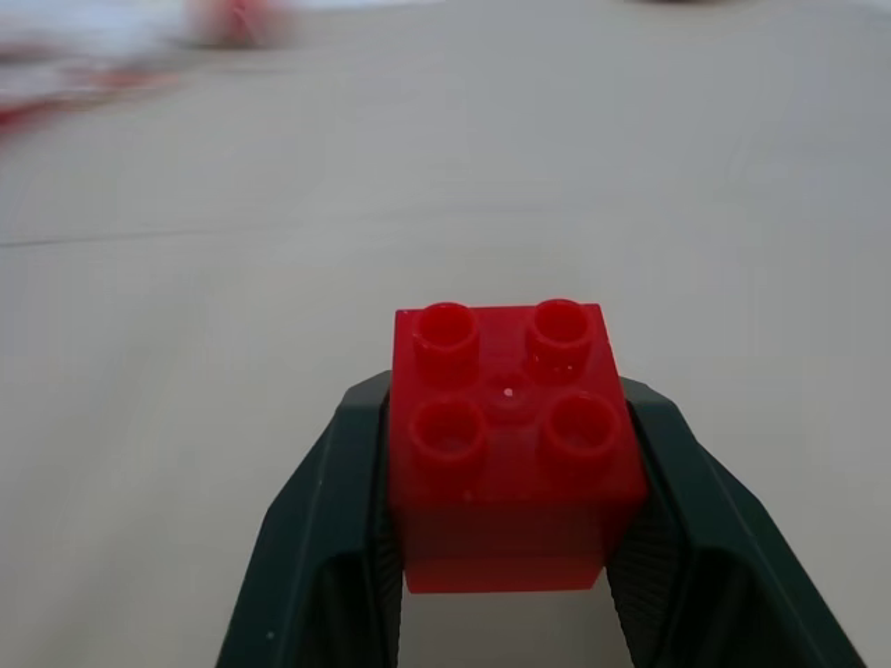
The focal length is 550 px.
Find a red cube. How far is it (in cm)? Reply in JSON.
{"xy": [518, 480], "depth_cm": 6.4}
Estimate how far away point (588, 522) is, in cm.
6.7
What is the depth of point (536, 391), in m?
0.071
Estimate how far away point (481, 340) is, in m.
0.076
